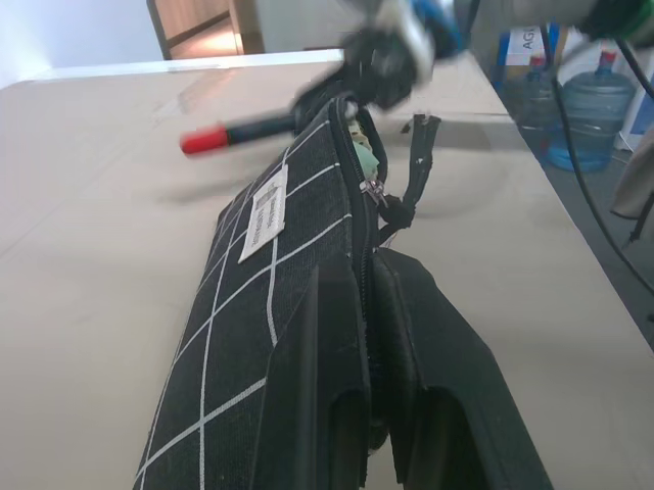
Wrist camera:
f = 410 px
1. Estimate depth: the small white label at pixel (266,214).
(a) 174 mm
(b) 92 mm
a
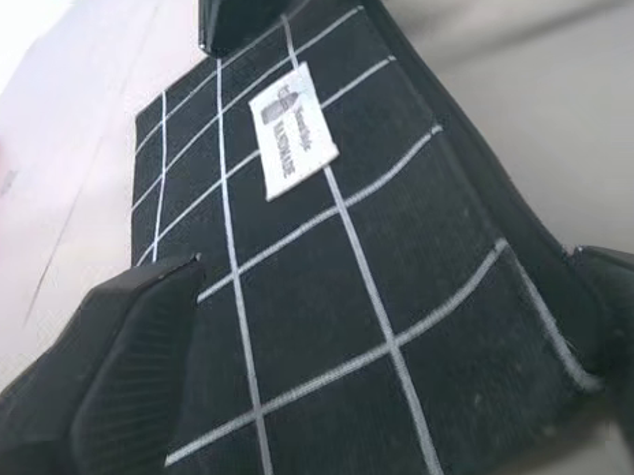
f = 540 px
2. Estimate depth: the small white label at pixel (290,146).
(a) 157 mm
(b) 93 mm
a
